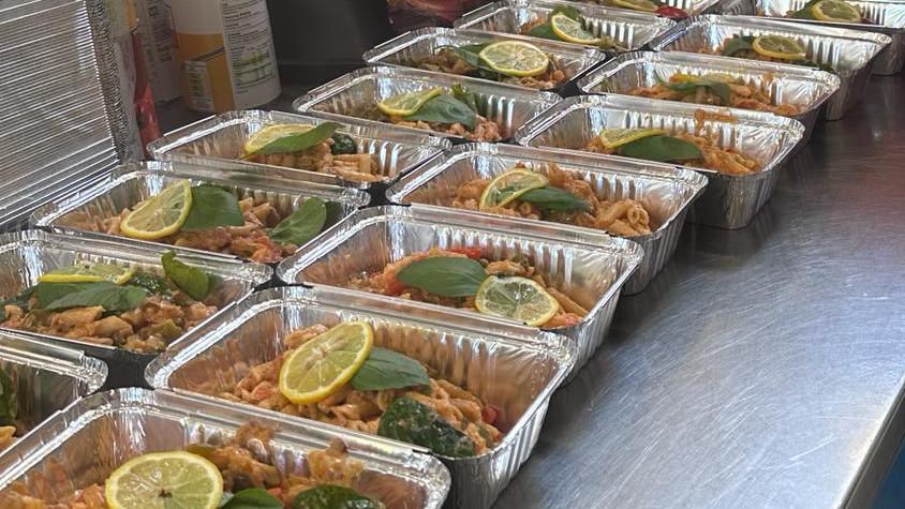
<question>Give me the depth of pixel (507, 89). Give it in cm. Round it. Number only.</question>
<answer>114</answer>
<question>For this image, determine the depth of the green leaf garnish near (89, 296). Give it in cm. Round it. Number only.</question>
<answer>87</answer>
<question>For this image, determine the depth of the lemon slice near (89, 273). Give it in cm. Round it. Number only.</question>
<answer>90</answer>
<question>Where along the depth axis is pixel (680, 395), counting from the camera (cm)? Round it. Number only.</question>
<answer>82</answer>
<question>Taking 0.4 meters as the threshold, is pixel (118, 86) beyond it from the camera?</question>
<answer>Yes</answer>
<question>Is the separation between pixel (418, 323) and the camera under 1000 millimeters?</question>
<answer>Yes</answer>
